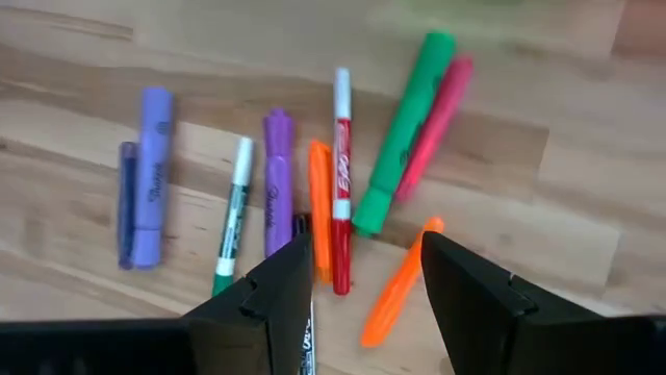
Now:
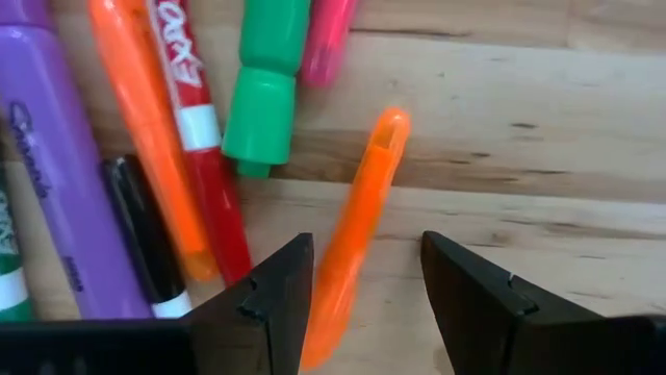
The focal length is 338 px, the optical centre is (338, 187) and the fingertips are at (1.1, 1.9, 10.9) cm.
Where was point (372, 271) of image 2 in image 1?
[413, 300]
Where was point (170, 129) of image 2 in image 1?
[328, 207]
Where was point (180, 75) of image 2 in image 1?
[341, 184]
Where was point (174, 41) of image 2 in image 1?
[341, 170]
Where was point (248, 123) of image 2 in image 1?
[367, 212]
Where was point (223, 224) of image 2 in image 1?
[341, 256]
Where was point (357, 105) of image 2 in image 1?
[419, 211]
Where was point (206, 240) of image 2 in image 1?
[331, 263]
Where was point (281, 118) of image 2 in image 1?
[382, 212]
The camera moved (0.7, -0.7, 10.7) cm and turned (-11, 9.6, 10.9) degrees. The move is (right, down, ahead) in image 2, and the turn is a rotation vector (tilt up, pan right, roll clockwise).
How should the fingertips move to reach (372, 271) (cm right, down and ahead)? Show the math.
Match in image 1: (413, 300)
Lens distortion: small
Without the rotation = (413, 300) rotated by (11, -9.6, -10.9) degrees = (366, 220)
Parallax in y = 220 − 271 = -51 px
Pixels from centre = 220 − 187 = 33 px
Depth = (focal length × move down − pixels from centre × move ahead) ÷ parallax = (338 × (-0.7) − 33 × 10.7) ÷ (-51) = (-236.6 − 353.1) ÷ (-51) = -589.7 ÷ (-51) = 11.6 cm
Right of the camera = (x − centre x) × depth ÷ focal length = (372 − 338) × 11.6 ÷ 338 = 1.2 cm
Down from the camera = (y − centre y) × depth ÷ focal length = (271 − 187) × 11.6 ÷ 338 = 2.9 cm
From the fingertips = (right, down, depth) − fingertips = (1.2, 2.9, 11.6) − (1.1, 1.9, 10.9) = (0.1, 1.0, 0.7) cm
Would closing now pinch that exact spot? maybe
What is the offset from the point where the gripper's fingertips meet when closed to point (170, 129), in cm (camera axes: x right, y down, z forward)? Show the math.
Match in image 1: (328, 207)
Lens distortion: small
Without the rotation = (328, 207) rotated by (11, -9.6, -10.9) degrees = (268, 149)
Parallax in x = 268 − 170 = 98 px
Pixels from centre = 268 − 338 = -70 px
Depth = (focal length × move right − pixels from centre × move ahead) ÷ parallax = (338 × 0.7 − (-70) × 10.7) ÷ 98 = (236.6 − (-749)) ÷ 98 = 985.6 ÷ 98 = 10.1 cm
Right of the camera = (x − centre x) × depth ÷ focal length = (170 − 338) × 10.1 ÷ 338 = -5.0 cm
Down from the camera = (y − centre y) × depth ÷ focal length = (129 − 187) × 10.1 ÷ 338 = -1.7 cm
From the fingertips = (right, down, depth) − fingertips = (-5.0, -1.7, 10.1) − (1.1, 1.9, 10.9) = (-6.1, -3.6, -0.8) cm
Would closing now pinch that exact spot? no
